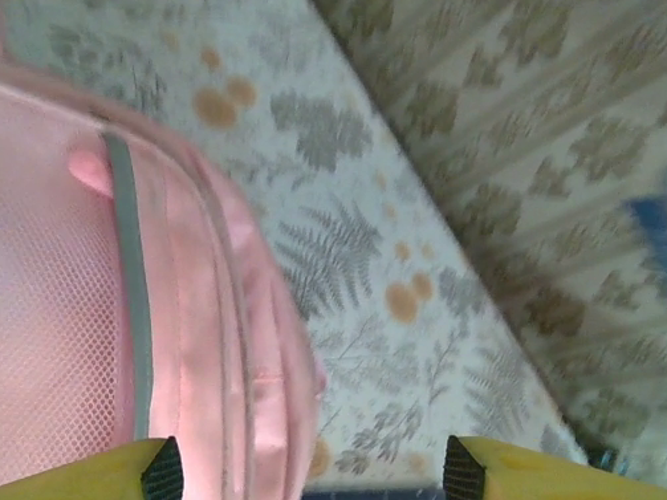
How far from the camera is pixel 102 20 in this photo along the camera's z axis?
0.394 meters

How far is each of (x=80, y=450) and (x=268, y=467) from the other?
113 mm

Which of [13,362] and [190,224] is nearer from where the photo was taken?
[13,362]

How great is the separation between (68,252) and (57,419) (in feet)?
0.200

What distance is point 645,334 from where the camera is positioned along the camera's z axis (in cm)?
56.9

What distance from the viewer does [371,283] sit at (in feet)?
1.538

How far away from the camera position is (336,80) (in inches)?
22.10

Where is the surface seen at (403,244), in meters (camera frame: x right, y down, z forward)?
(0.069, -0.005, 0.522)

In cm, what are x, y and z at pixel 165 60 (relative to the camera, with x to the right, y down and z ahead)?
(-13.7, -15.4, 41.8)

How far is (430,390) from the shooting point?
46.1 cm

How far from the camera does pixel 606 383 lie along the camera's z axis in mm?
611

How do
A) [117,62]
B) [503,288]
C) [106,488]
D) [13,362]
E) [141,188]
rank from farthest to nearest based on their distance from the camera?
[503,288]
[117,62]
[141,188]
[13,362]
[106,488]

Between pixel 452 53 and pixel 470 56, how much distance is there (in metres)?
0.020

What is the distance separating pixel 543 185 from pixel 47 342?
0.535 m

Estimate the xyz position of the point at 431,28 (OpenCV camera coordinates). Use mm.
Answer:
(110, -249, 598)

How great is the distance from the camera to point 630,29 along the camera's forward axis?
49.2cm

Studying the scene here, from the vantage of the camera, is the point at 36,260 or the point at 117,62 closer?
the point at 36,260

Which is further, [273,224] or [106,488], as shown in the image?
[273,224]

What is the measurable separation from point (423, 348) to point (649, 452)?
345 millimetres

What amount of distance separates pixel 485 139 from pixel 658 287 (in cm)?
23.7

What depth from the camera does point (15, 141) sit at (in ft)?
0.645

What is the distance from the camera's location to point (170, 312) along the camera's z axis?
0.658ft

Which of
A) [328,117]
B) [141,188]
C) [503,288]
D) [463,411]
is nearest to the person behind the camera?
[141,188]
